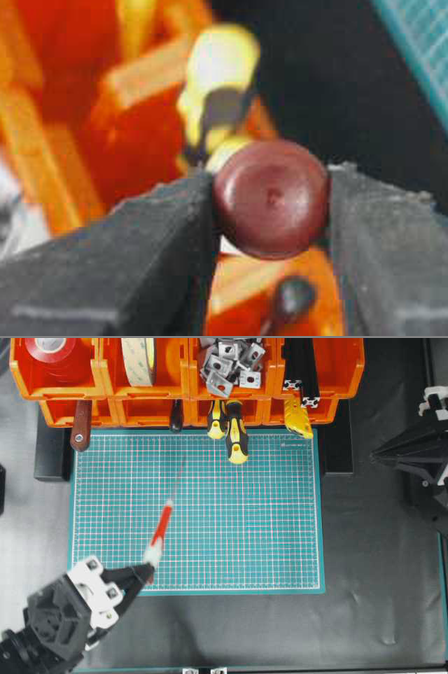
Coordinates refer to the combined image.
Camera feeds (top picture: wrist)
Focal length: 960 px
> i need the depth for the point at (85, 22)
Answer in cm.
56.2 centimeters
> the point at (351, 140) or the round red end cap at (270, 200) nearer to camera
The round red end cap at (270, 200)
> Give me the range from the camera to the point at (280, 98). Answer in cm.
68.9 centimeters
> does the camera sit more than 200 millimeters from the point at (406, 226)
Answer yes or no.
No
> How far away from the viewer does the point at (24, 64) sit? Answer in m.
0.437 meters
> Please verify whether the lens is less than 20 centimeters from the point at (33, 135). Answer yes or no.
No
